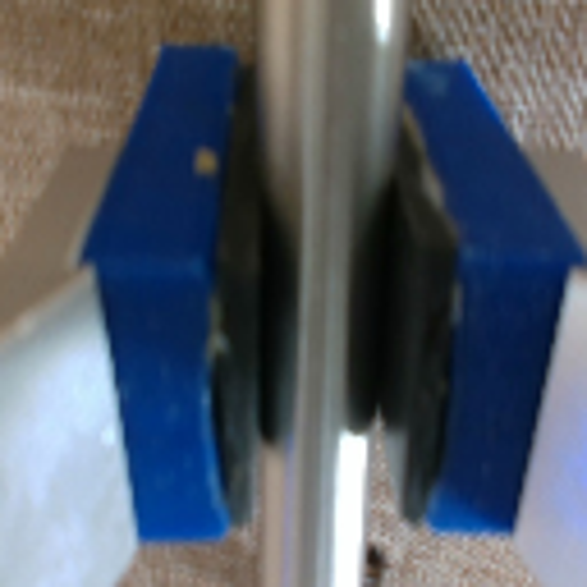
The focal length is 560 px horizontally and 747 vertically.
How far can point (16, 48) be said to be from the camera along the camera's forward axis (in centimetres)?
19.5

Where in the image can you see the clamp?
[323, 286]
